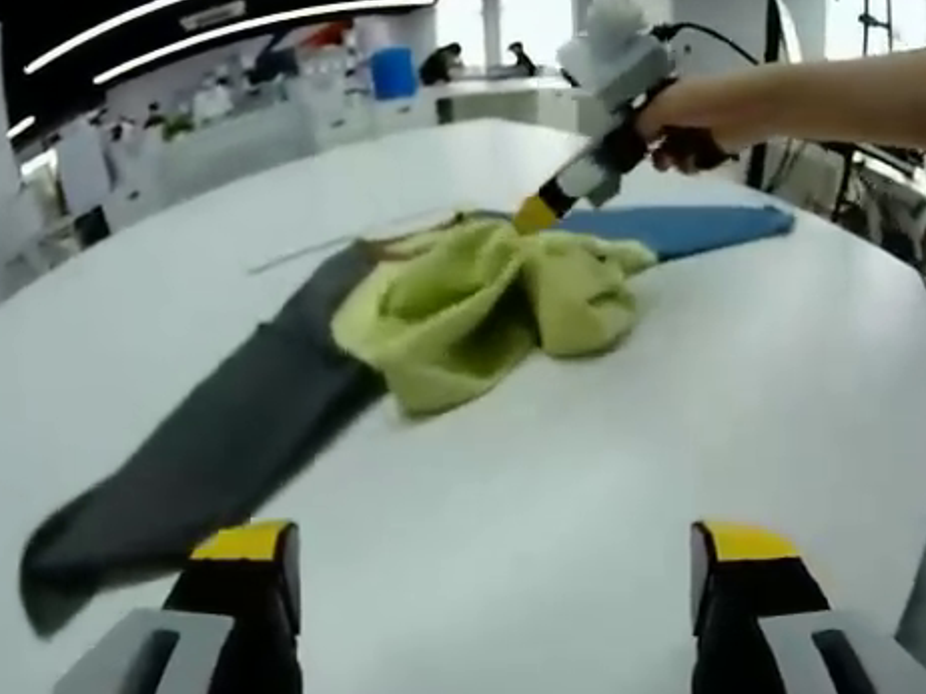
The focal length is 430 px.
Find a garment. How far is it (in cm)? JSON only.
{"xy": [445, 317], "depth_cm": 24.9}
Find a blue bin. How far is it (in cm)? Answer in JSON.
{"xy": [391, 67], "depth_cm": 211.3}
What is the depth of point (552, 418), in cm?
23.5
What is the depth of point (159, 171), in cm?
76.4
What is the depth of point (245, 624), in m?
0.062
